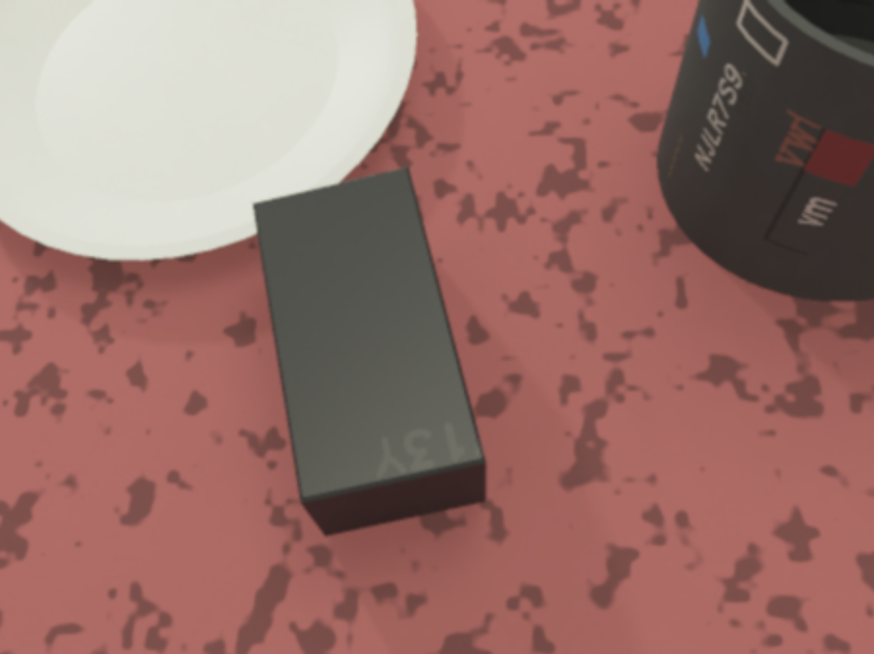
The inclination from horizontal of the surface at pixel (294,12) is 0 degrees.
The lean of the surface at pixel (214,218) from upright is 66 degrees.
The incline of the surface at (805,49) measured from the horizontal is 90 degrees.
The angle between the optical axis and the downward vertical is 26 degrees.
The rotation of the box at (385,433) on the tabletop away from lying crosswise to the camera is 77 degrees.
